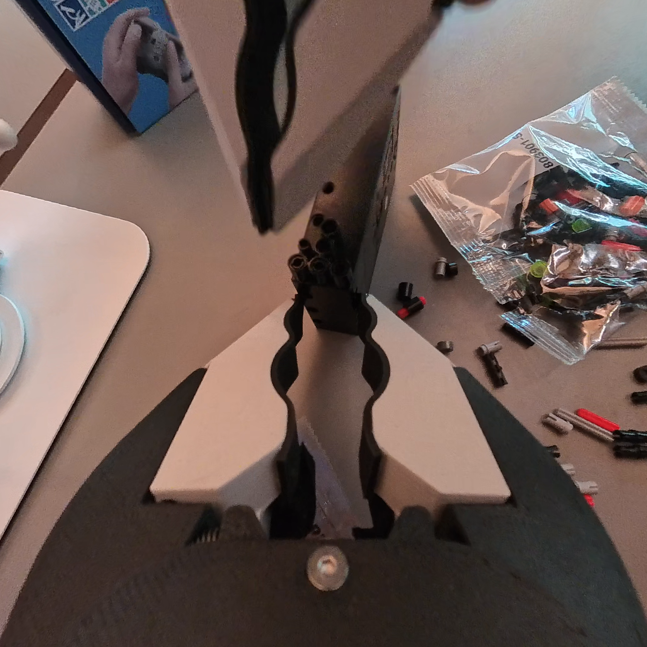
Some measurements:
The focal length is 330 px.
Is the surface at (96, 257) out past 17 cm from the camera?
Yep.
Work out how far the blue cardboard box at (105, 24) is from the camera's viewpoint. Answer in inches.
The depth is 8 in.
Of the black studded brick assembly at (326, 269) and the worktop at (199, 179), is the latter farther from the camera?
Yep.
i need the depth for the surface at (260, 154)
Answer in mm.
Roughly 86 mm from the viewpoint.
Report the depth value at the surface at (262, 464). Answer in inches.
About 3 in.
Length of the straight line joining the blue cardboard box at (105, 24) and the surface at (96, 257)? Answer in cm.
Straight line: 13 cm.
